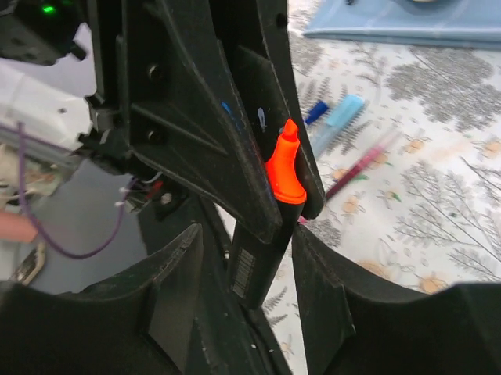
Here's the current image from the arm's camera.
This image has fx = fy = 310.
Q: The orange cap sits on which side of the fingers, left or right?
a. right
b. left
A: a.
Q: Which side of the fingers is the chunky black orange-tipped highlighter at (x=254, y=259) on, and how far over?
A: 3 millimetres right
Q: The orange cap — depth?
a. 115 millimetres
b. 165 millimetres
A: a.
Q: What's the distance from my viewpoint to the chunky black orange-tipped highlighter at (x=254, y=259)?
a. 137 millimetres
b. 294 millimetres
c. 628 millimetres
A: a.
